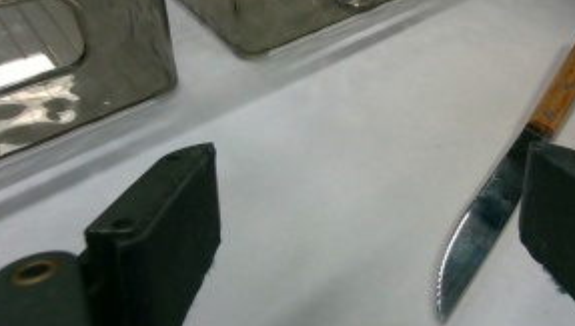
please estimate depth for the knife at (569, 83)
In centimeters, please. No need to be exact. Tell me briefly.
The knife at (569, 83) lies at roughly 21cm from the camera.
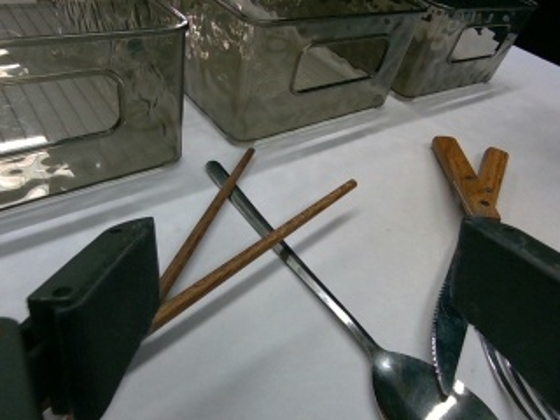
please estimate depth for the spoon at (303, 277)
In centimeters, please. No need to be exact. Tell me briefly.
The spoon at (303, 277) lies at roughly 17cm from the camera.
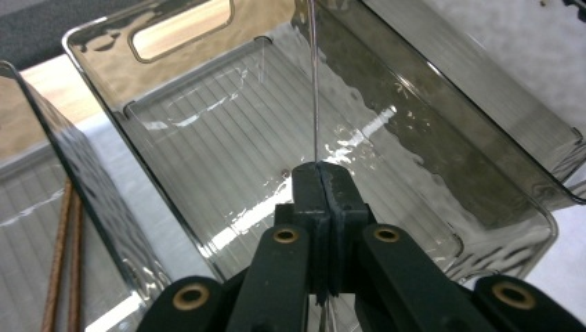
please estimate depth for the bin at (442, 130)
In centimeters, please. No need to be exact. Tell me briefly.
The bin at (442, 130) lies at roughly 20cm from the camera.
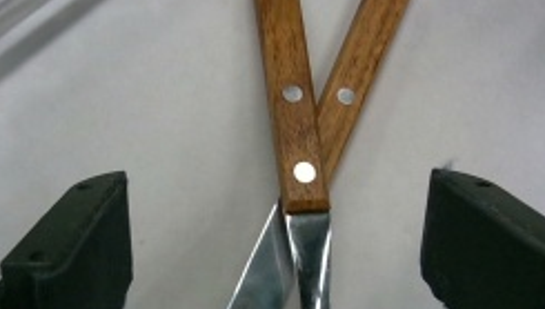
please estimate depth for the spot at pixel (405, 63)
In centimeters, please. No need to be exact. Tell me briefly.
The spot at pixel (405, 63) lies at roughly 18cm from the camera.
